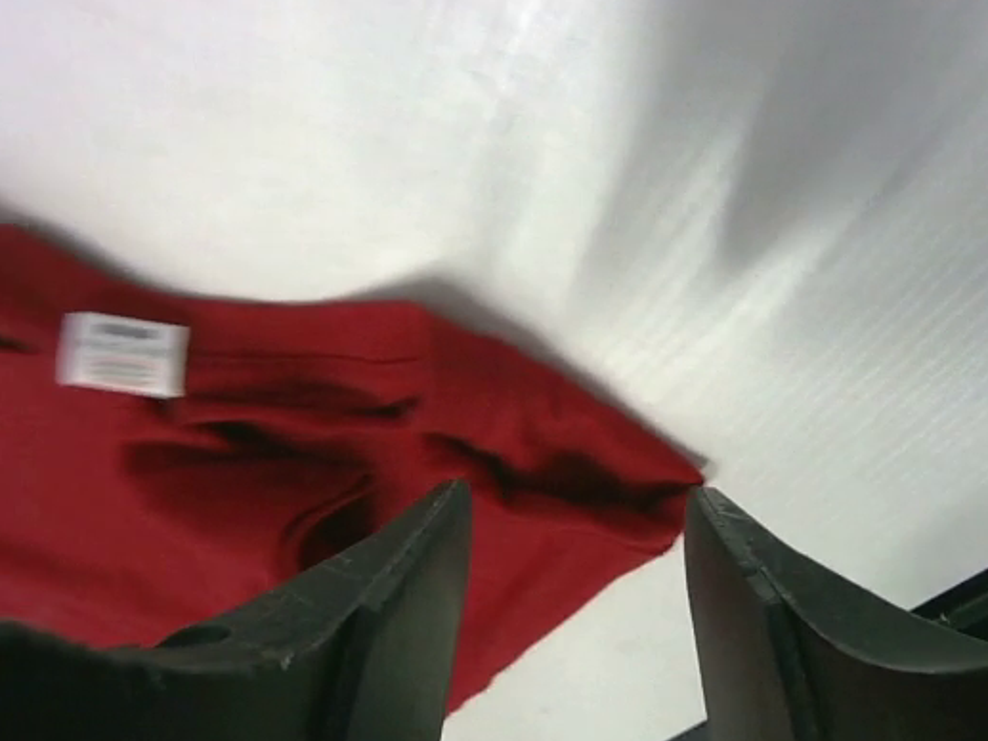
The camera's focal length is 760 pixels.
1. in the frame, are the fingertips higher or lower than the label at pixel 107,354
Lower
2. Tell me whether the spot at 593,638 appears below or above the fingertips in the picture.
Below
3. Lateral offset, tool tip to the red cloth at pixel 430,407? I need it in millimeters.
left 37
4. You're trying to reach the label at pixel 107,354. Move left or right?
left
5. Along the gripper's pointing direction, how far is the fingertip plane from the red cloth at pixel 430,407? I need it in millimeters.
39
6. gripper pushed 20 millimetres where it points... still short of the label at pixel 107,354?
Yes
